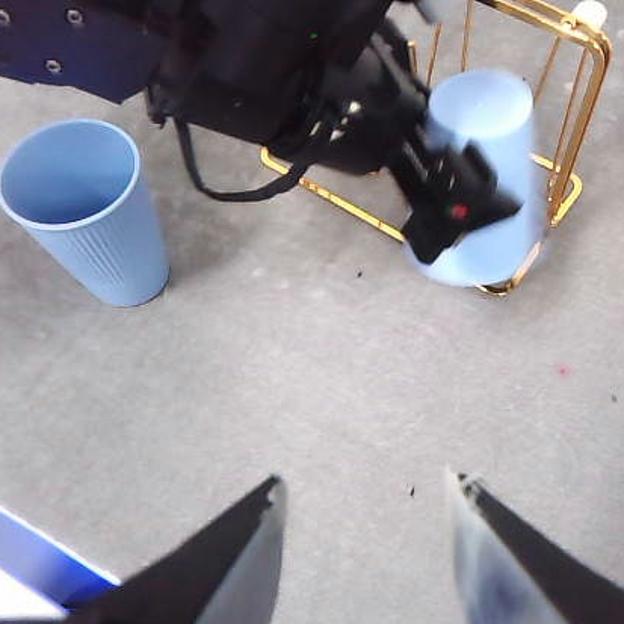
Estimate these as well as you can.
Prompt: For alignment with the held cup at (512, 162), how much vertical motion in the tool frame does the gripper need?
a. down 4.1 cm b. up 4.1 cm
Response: b. up 4.1 cm

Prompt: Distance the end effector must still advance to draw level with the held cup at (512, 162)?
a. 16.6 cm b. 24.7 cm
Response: b. 24.7 cm

